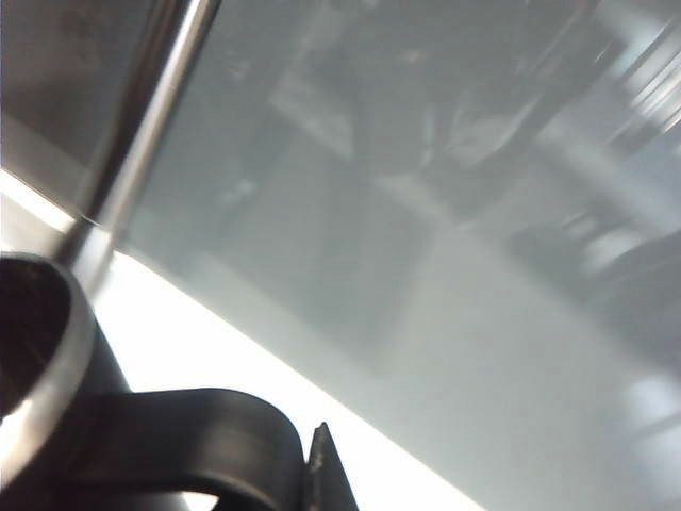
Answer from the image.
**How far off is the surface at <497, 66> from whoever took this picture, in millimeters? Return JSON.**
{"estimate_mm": 250}

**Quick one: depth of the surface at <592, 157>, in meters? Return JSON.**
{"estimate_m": 0.260}

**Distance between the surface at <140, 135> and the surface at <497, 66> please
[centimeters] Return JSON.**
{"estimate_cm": 21.8}

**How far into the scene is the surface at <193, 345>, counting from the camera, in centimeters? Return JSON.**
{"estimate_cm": 37.2}

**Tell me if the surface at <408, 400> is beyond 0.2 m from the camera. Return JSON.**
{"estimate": true}

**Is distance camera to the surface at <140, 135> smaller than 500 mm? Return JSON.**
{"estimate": true}

